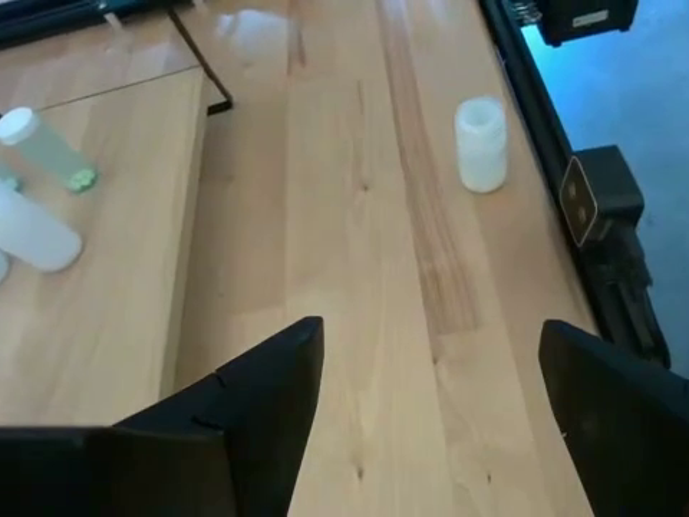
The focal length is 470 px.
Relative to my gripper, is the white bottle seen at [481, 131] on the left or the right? I'd say right.
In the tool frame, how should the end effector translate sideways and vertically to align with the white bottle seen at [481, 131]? In gripper coordinates, pointing the fingers straight at the white bottle seen at [481, 131] calls for a shift of 4.4 centimeters right and 3.4 centimeters up.
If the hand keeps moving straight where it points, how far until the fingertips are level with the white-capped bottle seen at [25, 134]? Roughly 21.8 centimeters.
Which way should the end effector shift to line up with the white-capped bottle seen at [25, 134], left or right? Should be left.
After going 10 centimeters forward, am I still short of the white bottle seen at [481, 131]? yes
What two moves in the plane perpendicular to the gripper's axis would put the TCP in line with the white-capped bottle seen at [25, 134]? It's 25.5 centimeters left and 3.2 centimeters up in the gripper's frame.
